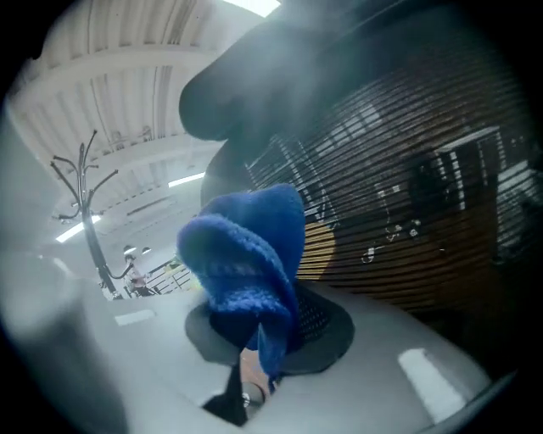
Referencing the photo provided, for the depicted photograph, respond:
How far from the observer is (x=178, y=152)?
6.336 feet

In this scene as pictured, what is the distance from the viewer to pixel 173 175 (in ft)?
9.91

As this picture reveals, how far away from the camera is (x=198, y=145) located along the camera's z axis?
2.17 meters

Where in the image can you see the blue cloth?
(250, 263)

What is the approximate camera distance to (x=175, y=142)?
73.21 inches

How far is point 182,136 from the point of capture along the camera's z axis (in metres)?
1.96
